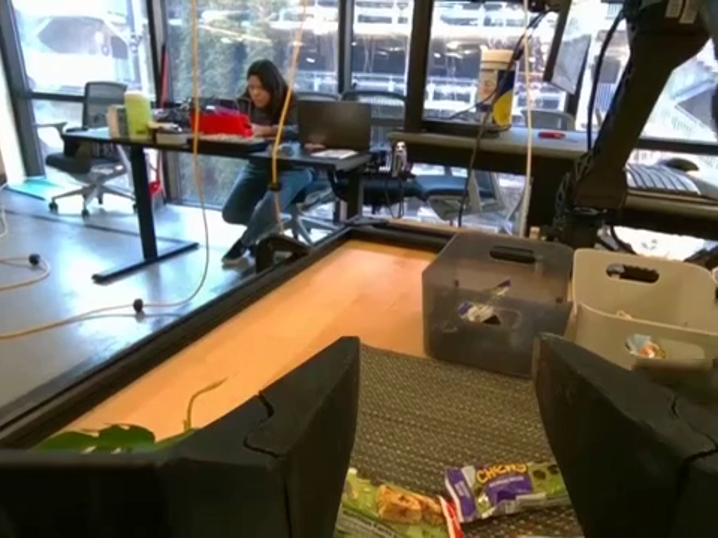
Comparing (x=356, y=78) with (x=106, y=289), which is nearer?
(x=106, y=289)

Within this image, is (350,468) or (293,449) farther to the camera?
(350,468)

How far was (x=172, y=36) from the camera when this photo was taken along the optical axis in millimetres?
3586

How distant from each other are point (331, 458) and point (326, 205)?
317.9cm

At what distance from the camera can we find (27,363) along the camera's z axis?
191.2 centimetres

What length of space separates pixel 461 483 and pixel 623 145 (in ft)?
1.536

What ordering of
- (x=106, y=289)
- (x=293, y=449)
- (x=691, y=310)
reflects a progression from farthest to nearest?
1. (x=106, y=289)
2. (x=691, y=310)
3. (x=293, y=449)

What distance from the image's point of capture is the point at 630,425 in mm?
65

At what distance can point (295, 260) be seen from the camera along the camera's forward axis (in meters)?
0.670

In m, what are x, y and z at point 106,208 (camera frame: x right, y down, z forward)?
(-1.987, -0.478, 3.954)

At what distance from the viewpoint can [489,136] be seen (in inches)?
42.58

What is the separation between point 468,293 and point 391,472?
0.176 meters

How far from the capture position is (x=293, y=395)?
7.6 cm

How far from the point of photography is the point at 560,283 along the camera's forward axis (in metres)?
0.575

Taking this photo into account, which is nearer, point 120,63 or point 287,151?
point 287,151

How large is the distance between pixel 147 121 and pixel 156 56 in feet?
5.484

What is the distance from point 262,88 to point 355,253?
229.2 centimetres

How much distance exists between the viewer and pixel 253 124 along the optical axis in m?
2.568

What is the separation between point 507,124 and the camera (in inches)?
49.98

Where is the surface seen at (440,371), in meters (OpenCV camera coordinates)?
(0.076, 0.095, 0.445)

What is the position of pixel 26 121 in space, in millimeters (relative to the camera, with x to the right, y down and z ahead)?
(-2701, -1198, 4102)

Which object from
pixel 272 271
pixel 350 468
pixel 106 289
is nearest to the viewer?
pixel 350 468

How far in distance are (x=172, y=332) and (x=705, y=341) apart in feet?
1.501
